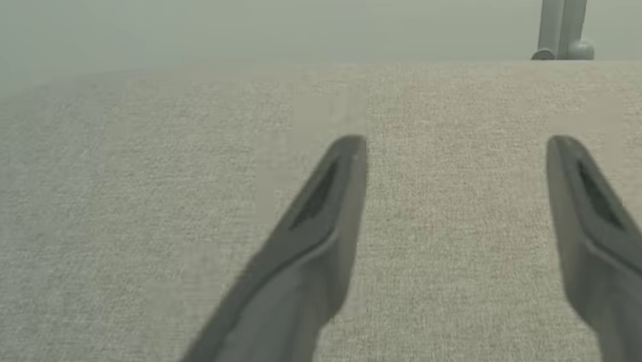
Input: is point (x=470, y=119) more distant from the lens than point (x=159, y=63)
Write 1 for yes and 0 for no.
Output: 0
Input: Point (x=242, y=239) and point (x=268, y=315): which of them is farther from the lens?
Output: point (x=242, y=239)
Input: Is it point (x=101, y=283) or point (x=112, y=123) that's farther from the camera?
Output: point (x=112, y=123)
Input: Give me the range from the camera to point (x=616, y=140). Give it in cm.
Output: 33.3 cm
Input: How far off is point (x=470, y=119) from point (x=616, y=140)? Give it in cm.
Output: 9.8 cm
